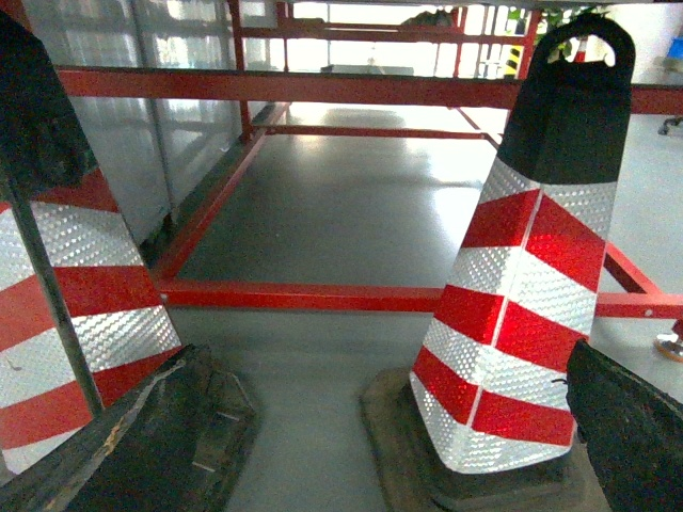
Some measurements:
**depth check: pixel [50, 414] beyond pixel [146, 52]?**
No

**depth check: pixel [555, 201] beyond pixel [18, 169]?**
Yes

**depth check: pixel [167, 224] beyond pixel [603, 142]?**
Yes

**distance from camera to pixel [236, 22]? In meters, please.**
About 1.788 m

